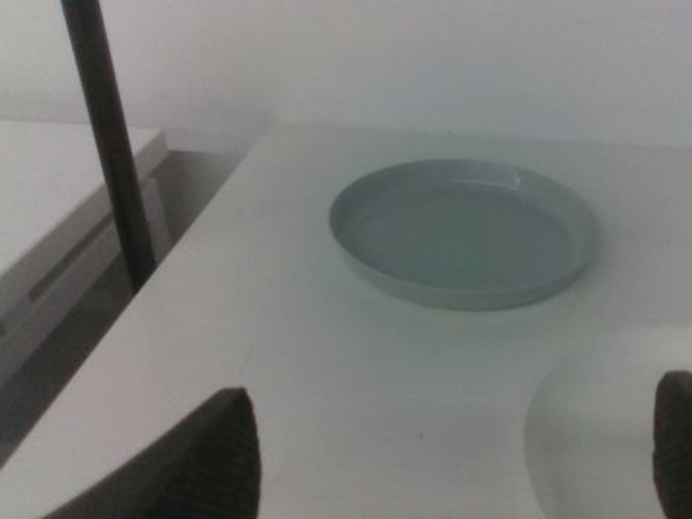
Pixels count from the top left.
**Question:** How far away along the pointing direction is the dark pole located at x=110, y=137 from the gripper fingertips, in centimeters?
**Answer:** 29.5 centimeters.

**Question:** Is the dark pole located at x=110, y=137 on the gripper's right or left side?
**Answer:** Going by the photo, left.

